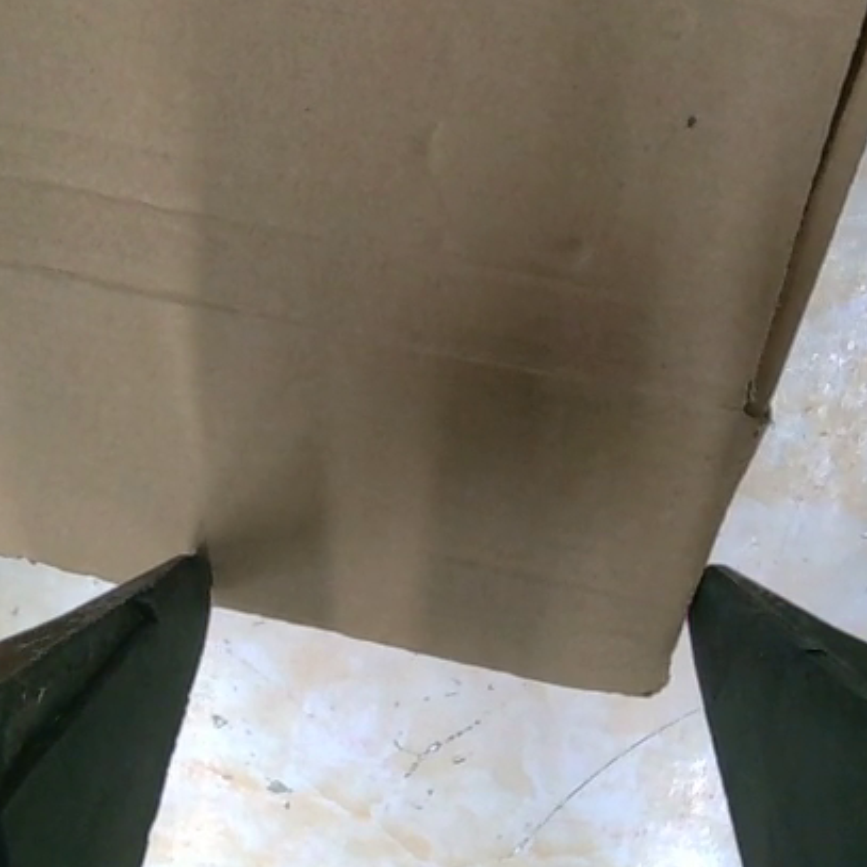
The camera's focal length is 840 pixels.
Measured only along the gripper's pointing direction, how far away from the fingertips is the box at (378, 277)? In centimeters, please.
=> about 1.7 centimeters
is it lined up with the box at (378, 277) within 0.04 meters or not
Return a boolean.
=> false
